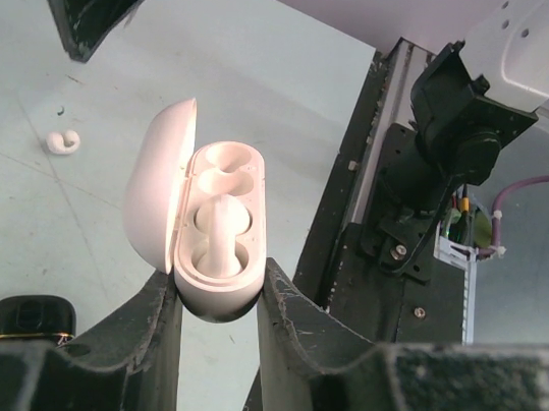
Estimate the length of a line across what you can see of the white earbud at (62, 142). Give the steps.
Physical size ≈ 2.8 cm
Edge pixels: (46, 145), (79, 140)
Apparent size = √((79 − 46)² + (145 − 140)²) = 33 px
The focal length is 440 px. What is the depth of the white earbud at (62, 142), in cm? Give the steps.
Distance from the camera = focal length × physical size / apparent size = 440 × 2.8 / 33 = 37.3 cm
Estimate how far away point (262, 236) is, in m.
0.119
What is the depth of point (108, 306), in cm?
30.9
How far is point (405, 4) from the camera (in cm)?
61.1
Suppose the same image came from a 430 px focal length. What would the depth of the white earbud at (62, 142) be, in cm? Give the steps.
Distance from the camera = focal length × physical size / apparent size = 430 × 2.8 / 33 = 36.5 cm
